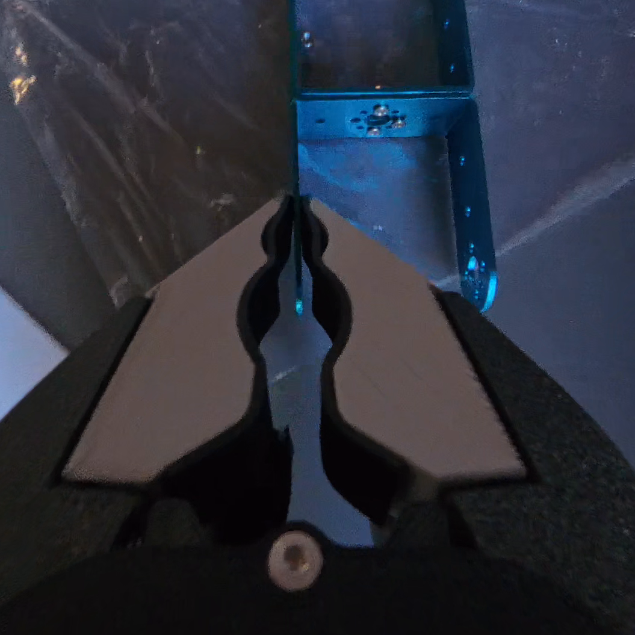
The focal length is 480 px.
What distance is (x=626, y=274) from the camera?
0.166m

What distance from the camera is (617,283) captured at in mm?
166

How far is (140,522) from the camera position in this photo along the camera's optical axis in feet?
0.207

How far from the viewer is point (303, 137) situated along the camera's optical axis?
160mm

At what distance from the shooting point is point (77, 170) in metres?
0.158

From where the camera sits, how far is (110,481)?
6.6 centimetres

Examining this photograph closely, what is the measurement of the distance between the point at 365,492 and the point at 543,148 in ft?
0.471

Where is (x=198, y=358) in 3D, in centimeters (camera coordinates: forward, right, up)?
(8.2, -2.0, -0.6)

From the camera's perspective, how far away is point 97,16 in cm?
16.1

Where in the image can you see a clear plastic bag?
[131,70]

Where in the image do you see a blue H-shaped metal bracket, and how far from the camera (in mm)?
(381,117), 148 mm

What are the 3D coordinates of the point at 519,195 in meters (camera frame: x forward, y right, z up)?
(0.166, 0.070, 0.043)

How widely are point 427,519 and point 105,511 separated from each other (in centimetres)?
4.0

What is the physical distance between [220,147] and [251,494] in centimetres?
11.3

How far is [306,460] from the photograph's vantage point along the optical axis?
0.158 metres
